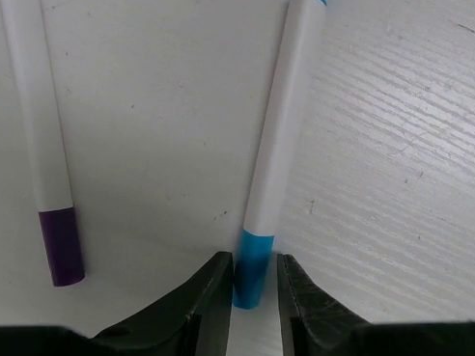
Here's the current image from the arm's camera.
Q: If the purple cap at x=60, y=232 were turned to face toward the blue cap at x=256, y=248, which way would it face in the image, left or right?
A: Right.
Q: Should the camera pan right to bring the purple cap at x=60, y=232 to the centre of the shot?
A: No.
